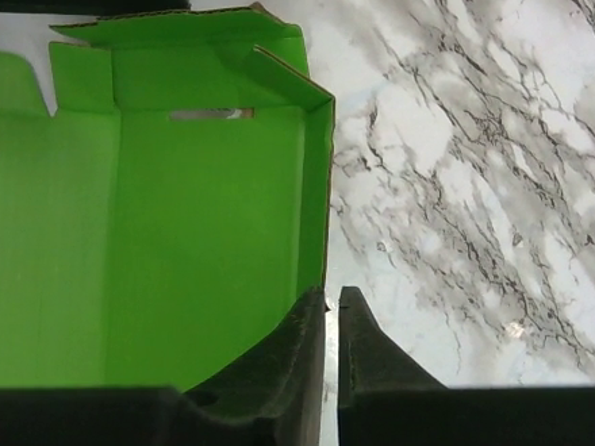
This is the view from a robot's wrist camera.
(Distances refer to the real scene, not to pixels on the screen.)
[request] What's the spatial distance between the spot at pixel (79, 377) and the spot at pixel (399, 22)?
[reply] 20.0 cm
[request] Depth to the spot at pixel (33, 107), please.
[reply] 20.8 cm
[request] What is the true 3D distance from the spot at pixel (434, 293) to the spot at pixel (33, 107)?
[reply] 18.0 cm
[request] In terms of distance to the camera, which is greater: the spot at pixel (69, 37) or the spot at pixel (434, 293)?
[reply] the spot at pixel (434, 293)
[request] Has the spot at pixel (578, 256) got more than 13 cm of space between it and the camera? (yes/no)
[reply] yes
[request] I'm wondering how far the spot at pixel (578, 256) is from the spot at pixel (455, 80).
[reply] 10.8 cm
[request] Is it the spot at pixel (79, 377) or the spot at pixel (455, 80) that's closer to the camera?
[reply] the spot at pixel (79, 377)
